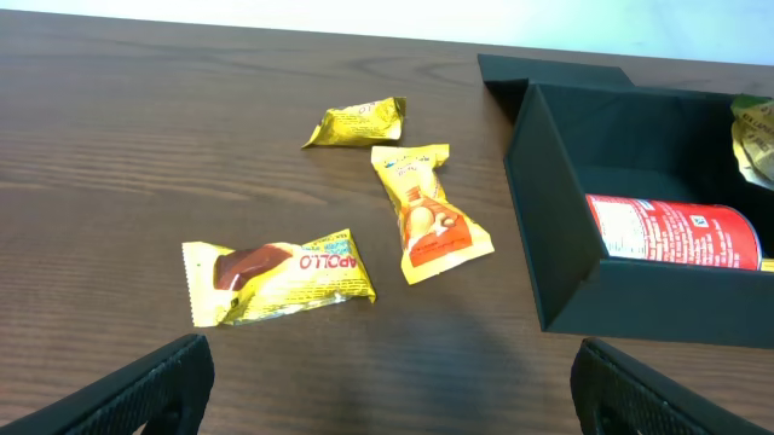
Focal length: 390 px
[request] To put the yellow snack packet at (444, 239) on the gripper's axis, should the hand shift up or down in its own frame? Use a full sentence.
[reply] In the gripper's frame, pointing straight at the yellow snack packet at (444, 239) requires the gripper to move down.
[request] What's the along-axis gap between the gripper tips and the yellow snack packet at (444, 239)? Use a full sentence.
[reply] The forward offset of the yellow snack packet at (444, 239) from the gripper's fingertips along the gripper's axis is 16.9 cm.
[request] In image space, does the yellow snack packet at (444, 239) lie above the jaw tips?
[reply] Yes.
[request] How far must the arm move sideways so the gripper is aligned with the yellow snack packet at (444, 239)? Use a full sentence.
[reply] The TCP must translate sideways to align with the yellow snack packet at (444, 239), by 3.9 cm right.
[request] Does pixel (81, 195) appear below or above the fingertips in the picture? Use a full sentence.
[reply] In the picture, pixel (81, 195) is above the fingertips.
